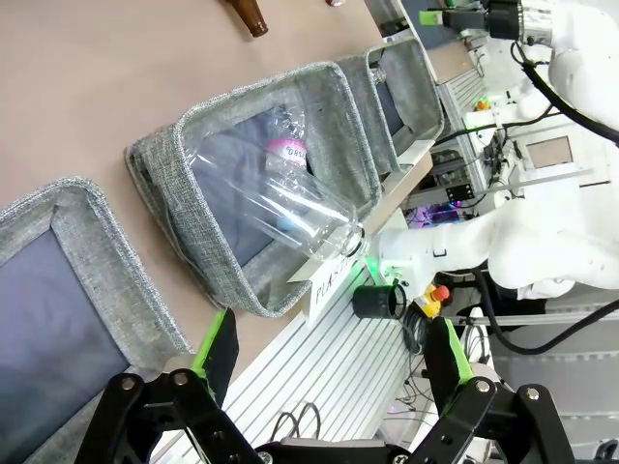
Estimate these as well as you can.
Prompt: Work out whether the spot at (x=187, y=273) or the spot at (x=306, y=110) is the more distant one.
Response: The spot at (x=306, y=110).

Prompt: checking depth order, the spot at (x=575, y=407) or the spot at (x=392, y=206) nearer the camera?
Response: The spot at (x=392, y=206).

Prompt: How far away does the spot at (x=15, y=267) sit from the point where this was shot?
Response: Approx. 244 millimeters.

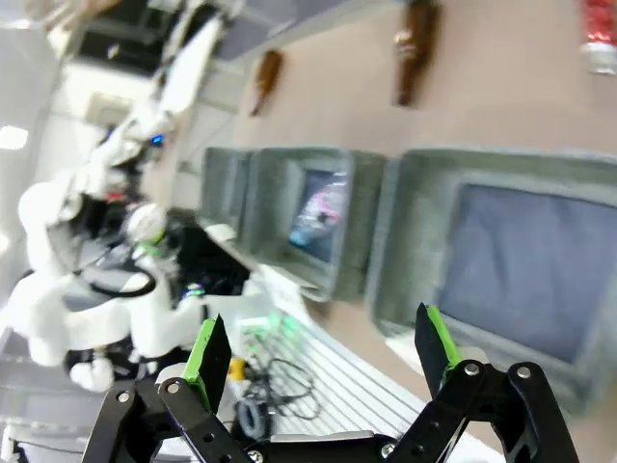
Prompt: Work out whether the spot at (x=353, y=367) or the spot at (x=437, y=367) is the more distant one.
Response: The spot at (x=353, y=367).

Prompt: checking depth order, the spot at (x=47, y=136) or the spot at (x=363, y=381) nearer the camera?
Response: The spot at (x=363, y=381).

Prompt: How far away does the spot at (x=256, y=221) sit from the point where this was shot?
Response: Approx. 695 millimeters.

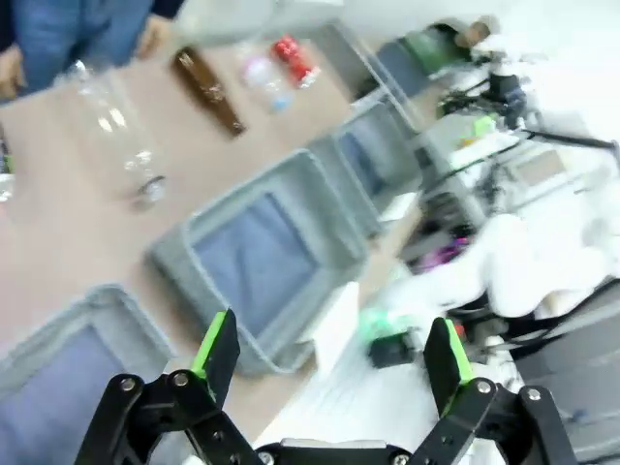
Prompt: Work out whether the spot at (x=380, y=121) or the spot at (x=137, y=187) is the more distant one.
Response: The spot at (x=380, y=121).

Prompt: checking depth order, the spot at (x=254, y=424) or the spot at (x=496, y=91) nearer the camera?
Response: The spot at (x=254, y=424).

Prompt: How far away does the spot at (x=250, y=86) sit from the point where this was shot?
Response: Approx. 688 millimeters.

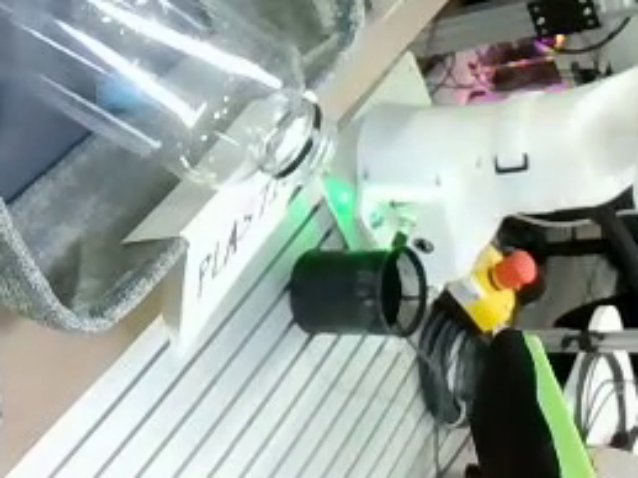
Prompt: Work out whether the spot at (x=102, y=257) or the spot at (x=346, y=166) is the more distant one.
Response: The spot at (x=346, y=166).

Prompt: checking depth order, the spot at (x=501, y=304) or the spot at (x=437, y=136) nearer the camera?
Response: The spot at (x=437, y=136).

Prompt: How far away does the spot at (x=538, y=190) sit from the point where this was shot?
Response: Approx. 815 millimeters.

